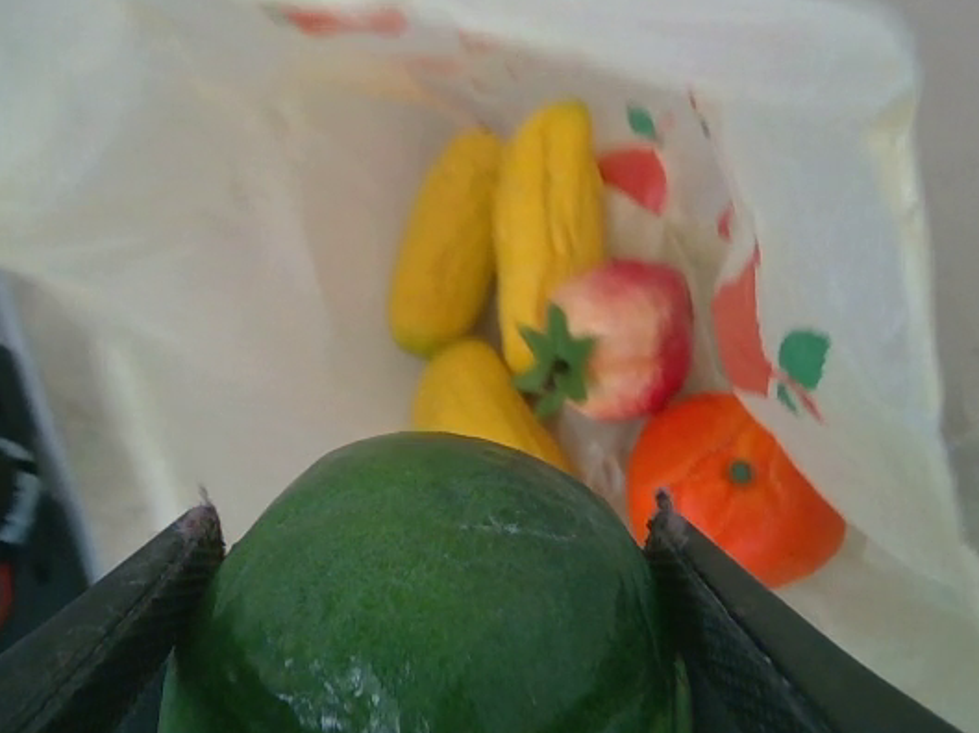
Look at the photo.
Is the red fruit at pixel (611, 354) narrow enough to fit between gripper fingers that open to 3 cm? Yes or no? no
Relative to the green fruit at pixel (435, 595), tell me if the red fruit at pixel (611, 354) is right or left in the image. right
To be placed on the red fruit at pixel (611, 354), does the green fruit at pixel (435, 595) have to go down or up in the frame? up
Look at the green fruit at pixel (435, 595). Is the red fruit at pixel (611, 354) closer to the camera than that, or farther? farther
